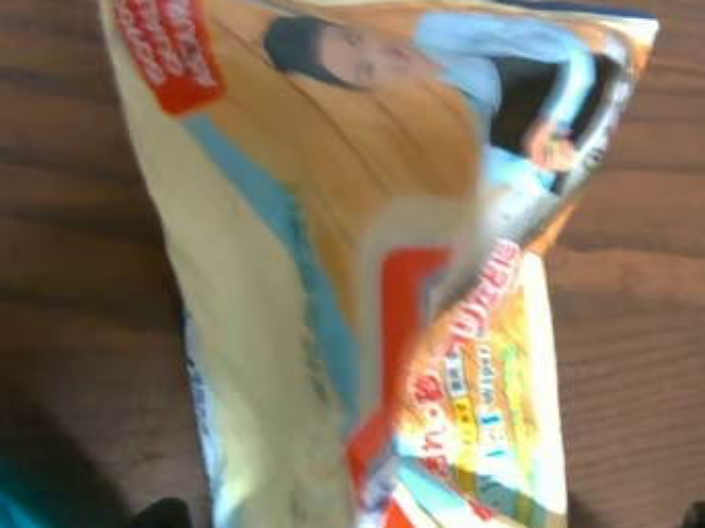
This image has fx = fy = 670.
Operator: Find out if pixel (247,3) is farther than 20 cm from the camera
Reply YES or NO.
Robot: NO
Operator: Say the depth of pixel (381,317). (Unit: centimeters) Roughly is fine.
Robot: About 10 cm
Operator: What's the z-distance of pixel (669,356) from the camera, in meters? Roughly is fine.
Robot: About 0.21 m
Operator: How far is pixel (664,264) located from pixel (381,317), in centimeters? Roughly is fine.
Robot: About 15 cm
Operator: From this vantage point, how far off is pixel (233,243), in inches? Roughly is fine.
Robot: About 4 in
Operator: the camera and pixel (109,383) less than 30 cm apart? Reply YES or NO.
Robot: YES
